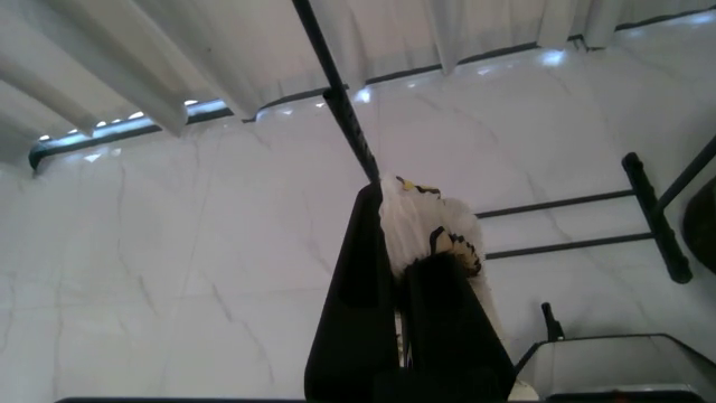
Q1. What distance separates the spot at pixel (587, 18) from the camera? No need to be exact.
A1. Around 131cm

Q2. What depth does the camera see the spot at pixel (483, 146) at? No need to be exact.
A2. Around 133cm

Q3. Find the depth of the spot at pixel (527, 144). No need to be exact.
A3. Around 128cm

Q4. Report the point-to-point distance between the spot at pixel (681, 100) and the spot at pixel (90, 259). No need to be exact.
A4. Around 243cm

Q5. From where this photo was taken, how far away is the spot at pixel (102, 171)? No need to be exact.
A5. Around 193cm

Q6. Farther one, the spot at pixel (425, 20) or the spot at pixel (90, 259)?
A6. The spot at pixel (90, 259)

